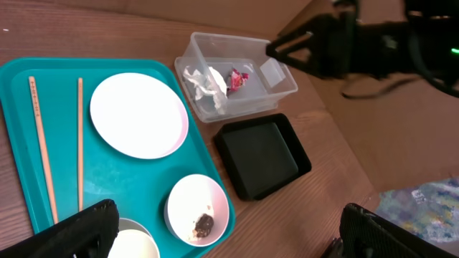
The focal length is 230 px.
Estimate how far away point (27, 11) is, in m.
0.429
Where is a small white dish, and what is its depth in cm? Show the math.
Position in the image: (139, 115)
Edge pixels: (104, 80), (174, 150)
Span in pixels = sqrt((174 - 104)^2 + (150 - 80)^2) = 99 px
Physical span ≈ 18.2 cm
Distance from the camera = focal length * physical span / span in pixels = 230 * 18.2 / 99 = 42.3 cm
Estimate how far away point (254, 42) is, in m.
0.689
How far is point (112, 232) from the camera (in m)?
0.092
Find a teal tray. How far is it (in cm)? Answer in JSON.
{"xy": [134, 181], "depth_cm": 40.3}
